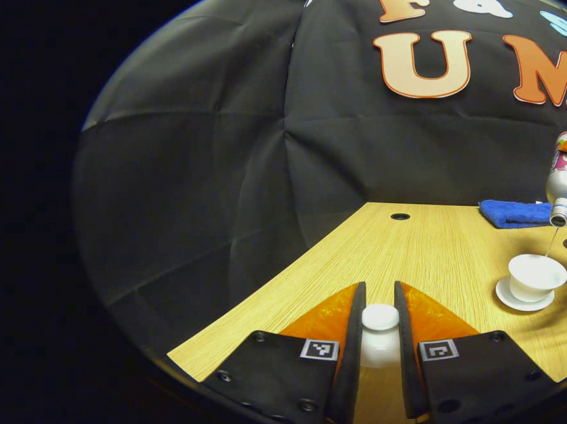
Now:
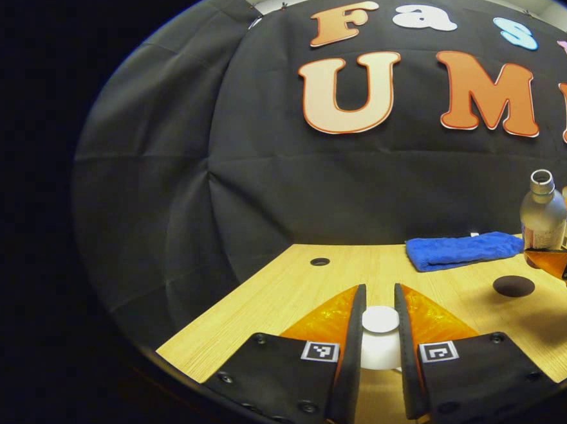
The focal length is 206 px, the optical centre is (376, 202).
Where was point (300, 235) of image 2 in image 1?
[378, 192]
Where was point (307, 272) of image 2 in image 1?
[390, 225]
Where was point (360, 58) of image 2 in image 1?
[433, 34]
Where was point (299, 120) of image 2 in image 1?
[378, 85]
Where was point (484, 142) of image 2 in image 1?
[551, 117]
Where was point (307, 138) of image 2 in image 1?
[387, 101]
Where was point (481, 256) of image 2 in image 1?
[548, 219]
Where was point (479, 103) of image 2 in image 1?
[545, 81]
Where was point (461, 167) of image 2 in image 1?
[531, 137]
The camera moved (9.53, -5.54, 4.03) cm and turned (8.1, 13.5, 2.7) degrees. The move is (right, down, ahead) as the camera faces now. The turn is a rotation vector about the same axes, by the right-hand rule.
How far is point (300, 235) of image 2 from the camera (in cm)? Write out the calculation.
Match in image 1: (378, 192)
Lens distortion: too large to triangulate
Depth by eye ≈ 64.8 cm
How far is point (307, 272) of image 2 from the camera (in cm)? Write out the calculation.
Match in image 1: (390, 225)
Lens distortion: too large to triangulate
Depth by eye ≈ 47.7 cm
